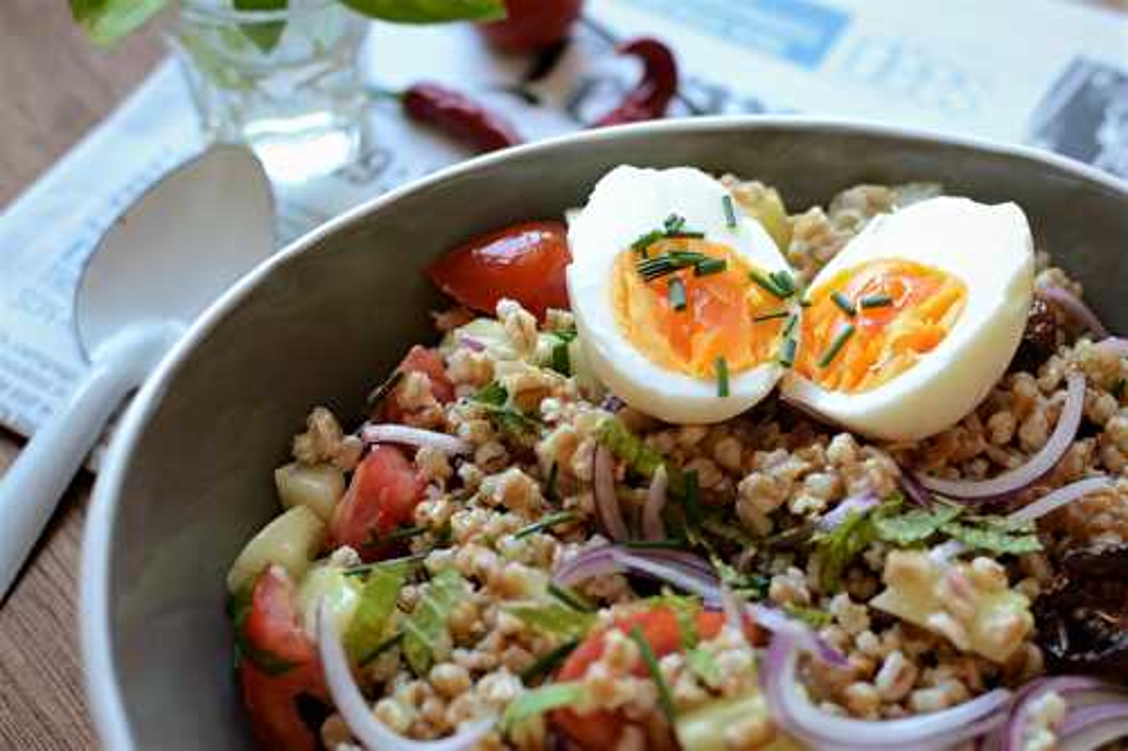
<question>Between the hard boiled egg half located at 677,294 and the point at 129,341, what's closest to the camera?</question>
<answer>the hard boiled egg half located at 677,294</answer>
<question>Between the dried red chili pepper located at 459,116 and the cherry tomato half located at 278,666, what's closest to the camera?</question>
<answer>the cherry tomato half</answer>
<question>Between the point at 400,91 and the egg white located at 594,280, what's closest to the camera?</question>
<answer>the egg white located at 594,280</answer>
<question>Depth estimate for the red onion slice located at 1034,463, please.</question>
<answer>approximately 39.4 cm</answer>
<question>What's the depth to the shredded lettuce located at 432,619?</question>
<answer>approximately 37.6 cm</answer>
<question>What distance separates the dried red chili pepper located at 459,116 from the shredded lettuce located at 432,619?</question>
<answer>approximately 20.8 cm</answer>
